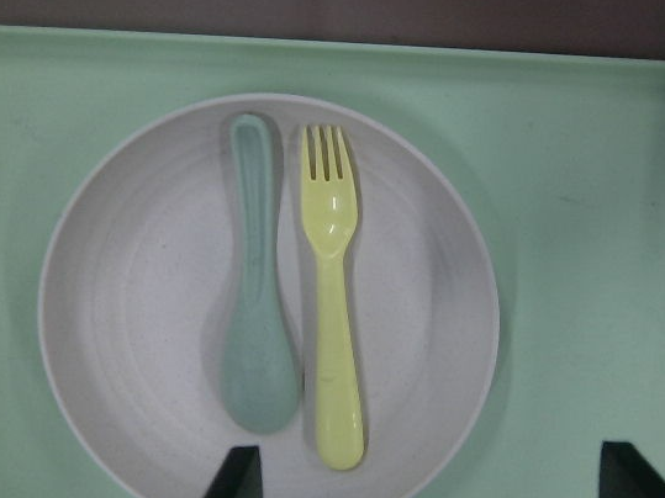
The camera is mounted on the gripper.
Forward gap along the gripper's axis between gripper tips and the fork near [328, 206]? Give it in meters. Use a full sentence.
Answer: In the pointing direction, the distance still to close between the jaws and the fork near [328, 206] is 0.102 m.
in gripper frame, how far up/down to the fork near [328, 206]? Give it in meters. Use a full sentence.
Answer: The up/down offset of the fork near [328, 206] from the tool axis, in the gripper frame, is 0.070 m up.
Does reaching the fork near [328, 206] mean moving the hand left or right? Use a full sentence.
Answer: The fork near [328, 206] lies to the gripper's left.
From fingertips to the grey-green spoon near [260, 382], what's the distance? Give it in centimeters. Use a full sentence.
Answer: Measured from the fingertips, the grey-green spoon near [260, 382] is 13.5 cm away.
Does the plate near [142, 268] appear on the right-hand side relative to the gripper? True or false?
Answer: false
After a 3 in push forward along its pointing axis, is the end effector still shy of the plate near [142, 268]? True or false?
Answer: true
